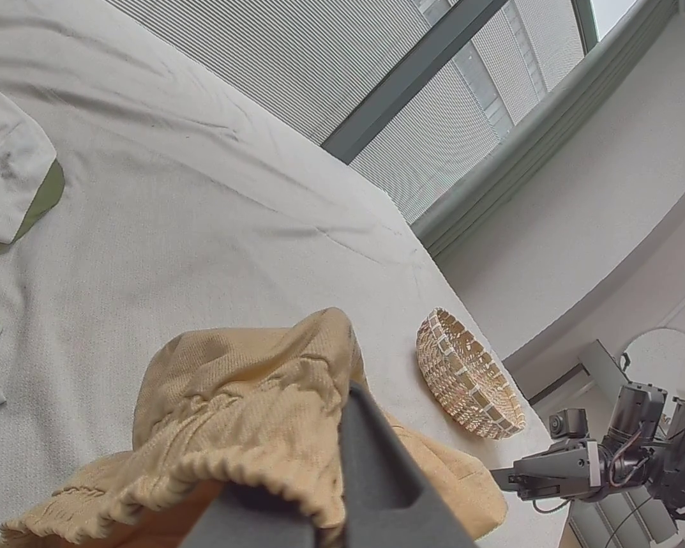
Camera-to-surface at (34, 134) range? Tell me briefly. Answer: Approximately 23 centimeters.
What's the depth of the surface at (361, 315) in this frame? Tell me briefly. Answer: Maybe 57 centimeters.
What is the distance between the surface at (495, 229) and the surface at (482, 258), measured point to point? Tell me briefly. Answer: 20 centimeters or so.
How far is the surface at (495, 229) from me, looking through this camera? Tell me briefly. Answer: The depth is 201 centimeters.
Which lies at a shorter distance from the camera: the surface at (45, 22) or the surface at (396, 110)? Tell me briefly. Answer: The nearer one is the surface at (45, 22).
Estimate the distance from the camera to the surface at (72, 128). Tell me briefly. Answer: That's 30 centimeters.
